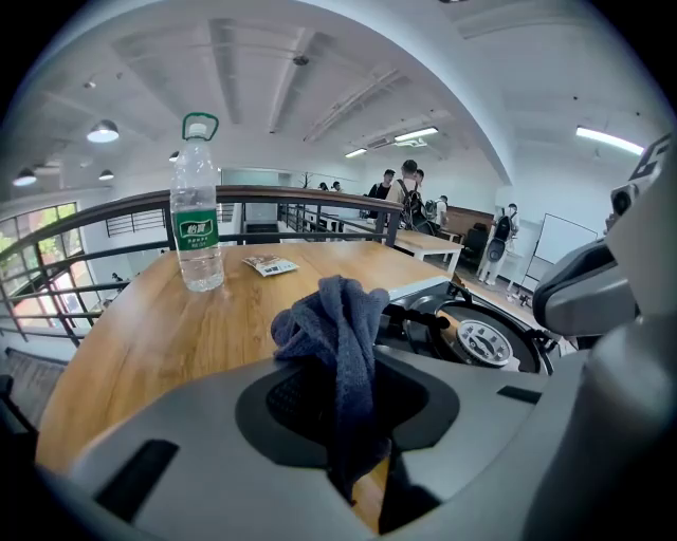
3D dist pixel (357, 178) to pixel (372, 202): 216 inches.
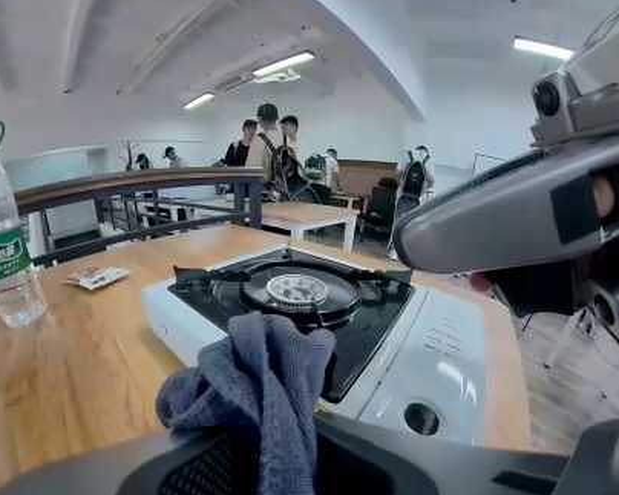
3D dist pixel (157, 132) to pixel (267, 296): 241 inches.
